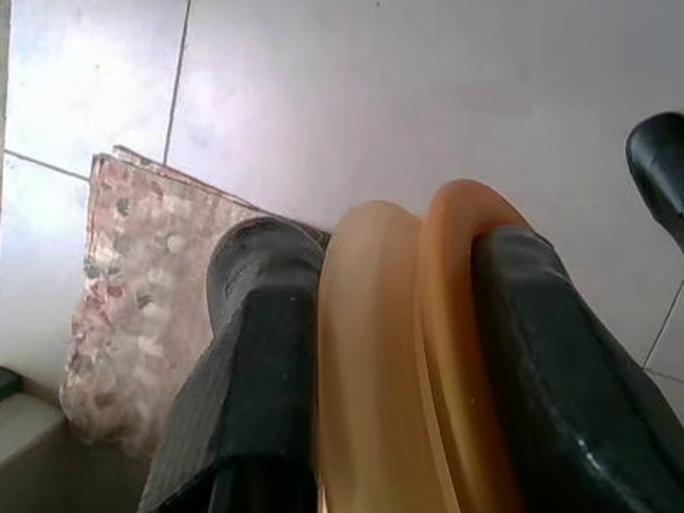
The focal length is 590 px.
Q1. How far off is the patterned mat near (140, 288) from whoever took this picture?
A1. It's about 0.767 m away.

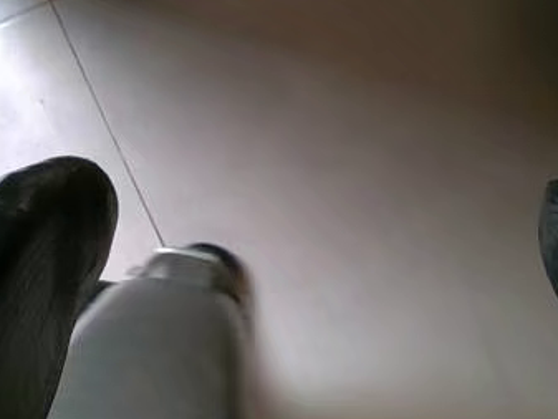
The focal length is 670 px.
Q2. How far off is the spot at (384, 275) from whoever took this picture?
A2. It's about 0.652 m away.

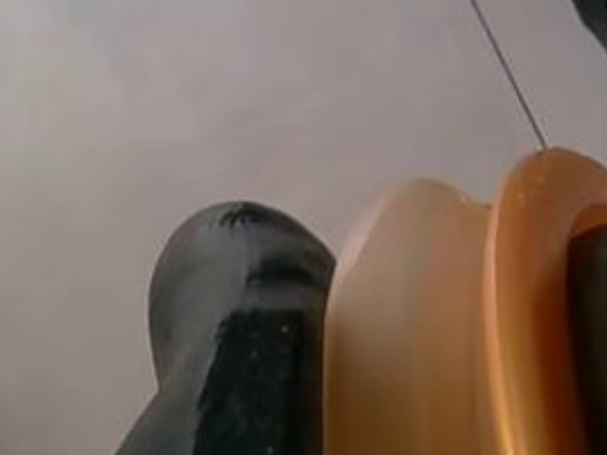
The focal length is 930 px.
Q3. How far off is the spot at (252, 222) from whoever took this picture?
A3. It's about 0.094 m away.

